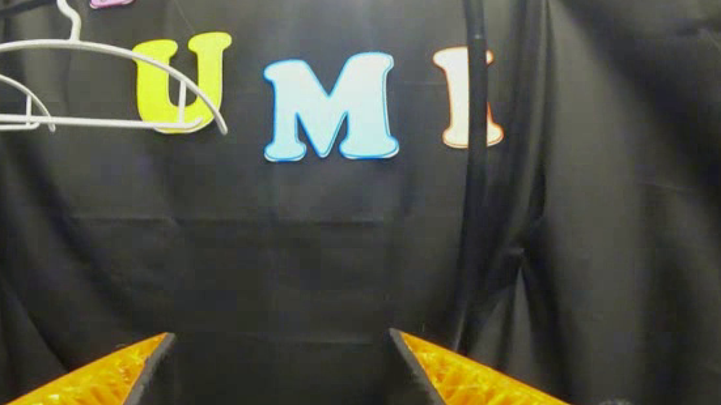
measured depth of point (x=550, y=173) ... 96.4 centimeters
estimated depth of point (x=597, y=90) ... 81.2 centimeters
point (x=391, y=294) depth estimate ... 103.0 centimeters
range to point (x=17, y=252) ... 89.1 centimeters
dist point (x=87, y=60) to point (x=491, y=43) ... 111.6 centimeters
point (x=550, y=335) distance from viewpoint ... 89.8 centimeters
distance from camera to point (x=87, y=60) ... 91.5 centimeters
